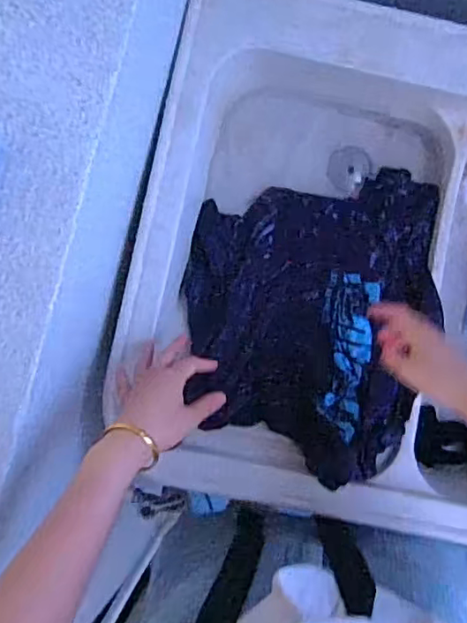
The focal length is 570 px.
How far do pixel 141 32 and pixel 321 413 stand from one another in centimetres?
45.2

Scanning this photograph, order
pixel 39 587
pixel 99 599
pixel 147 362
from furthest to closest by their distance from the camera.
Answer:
1. pixel 99 599
2. pixel 147 362
3. pixel 39 587

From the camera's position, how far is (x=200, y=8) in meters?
0.679

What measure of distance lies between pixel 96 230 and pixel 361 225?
33.4cm

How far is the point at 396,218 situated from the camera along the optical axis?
0.732 m

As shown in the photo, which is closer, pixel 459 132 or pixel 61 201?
pixel 61 201

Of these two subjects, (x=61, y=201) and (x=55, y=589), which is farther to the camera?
(x=61, y=201)

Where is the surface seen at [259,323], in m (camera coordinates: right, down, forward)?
(0.037, 0.016, 0.726)

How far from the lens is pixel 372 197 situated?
740 millimetres

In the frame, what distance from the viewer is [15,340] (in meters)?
0.548

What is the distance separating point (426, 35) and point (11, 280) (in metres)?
0.521

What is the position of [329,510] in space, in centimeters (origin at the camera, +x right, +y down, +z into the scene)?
(11.1, 22.6, 63.0)

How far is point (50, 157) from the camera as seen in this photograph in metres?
0.551

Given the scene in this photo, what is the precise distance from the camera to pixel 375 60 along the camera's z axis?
0.661 meters

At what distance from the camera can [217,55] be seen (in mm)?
681

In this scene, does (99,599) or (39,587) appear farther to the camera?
(99,599)

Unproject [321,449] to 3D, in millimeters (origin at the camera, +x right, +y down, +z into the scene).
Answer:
(106, 163, 656)

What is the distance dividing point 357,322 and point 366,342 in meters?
0.029

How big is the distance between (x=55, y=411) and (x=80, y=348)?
73 millimetres

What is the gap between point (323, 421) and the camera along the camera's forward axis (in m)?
0.673

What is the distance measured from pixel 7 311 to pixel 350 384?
0.382 metres

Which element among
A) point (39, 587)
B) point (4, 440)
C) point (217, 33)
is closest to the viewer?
point (39, 587)

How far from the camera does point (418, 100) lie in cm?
72.9
